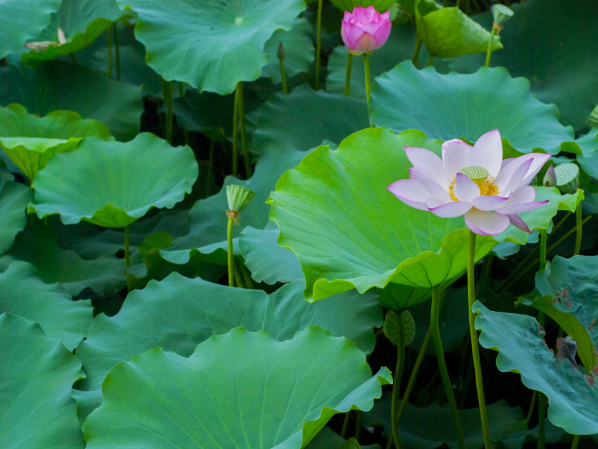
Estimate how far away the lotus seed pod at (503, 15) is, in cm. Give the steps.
Edges: (492, 13), (513, 13)
Physical size ≈ 3.6 cm
Size in the image = 513 - 492 = 21 px
Focal length ≈ 3300 px
Distance from the camera = focal length · physical size / size in the image = 3300 · 3.6 / 21 = 565.7 cm
